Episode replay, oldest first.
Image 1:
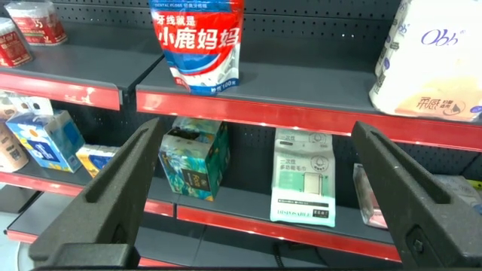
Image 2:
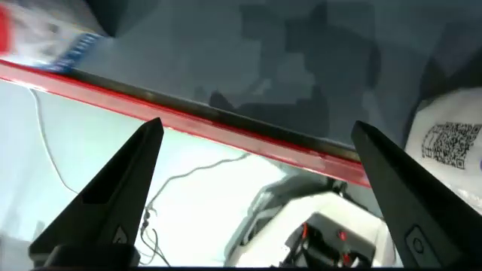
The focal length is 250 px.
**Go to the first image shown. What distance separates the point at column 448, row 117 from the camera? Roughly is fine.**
About 37 cm from the camera.

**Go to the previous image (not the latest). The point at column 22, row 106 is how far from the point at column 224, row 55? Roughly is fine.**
~63 cm

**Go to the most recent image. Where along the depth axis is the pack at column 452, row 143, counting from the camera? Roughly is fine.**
Its depth is about 14 cm.

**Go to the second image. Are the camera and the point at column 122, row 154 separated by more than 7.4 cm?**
Yes

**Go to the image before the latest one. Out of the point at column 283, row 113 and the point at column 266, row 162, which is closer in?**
The point at column 283, row 113 is closest.

